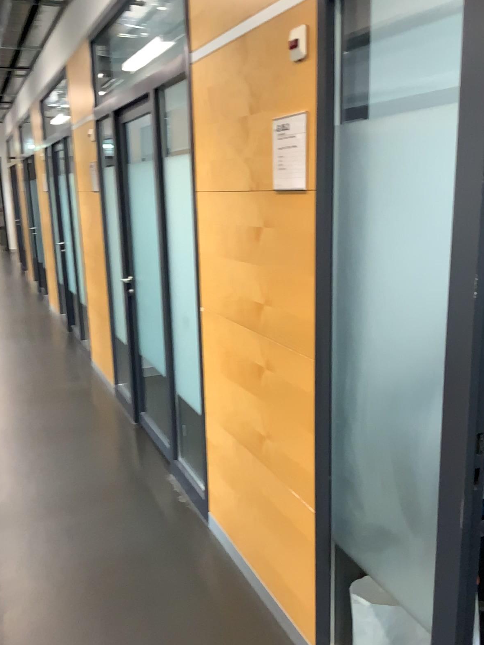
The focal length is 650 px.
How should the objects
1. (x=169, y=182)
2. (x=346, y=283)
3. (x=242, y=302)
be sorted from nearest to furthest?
(x=346, y=283)
(x=242, y=302)
(x=169, y=182)

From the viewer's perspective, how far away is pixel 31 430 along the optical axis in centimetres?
433

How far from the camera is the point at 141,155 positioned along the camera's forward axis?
3.26 m

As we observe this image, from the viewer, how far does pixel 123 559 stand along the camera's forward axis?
2832 mm

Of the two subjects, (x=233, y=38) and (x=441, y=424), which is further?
(x=233, y=38)

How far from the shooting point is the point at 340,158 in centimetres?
180

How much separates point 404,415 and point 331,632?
96 cm

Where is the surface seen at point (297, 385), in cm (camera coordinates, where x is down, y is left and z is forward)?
(20, -18, 213)

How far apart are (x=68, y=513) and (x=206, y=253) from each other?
1.61 metres

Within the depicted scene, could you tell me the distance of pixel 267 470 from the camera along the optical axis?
2.30 m

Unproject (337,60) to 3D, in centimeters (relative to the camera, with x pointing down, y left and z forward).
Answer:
(-70, -26, 176)

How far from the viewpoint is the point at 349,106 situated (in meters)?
1.85

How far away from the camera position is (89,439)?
419cm

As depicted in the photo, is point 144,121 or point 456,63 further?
point 144,121

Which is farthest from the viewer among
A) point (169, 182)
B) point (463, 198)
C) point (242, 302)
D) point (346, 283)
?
point (169, 182)

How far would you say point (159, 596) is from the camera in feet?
8.43

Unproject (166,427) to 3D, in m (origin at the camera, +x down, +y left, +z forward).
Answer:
(0.62, 0.45, 3.80)

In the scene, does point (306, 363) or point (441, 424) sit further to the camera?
point (306, 363)

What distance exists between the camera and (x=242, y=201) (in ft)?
7.60

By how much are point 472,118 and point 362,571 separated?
1408 mm

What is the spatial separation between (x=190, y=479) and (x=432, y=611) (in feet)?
6.84

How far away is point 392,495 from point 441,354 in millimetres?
509

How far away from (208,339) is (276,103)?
990mm
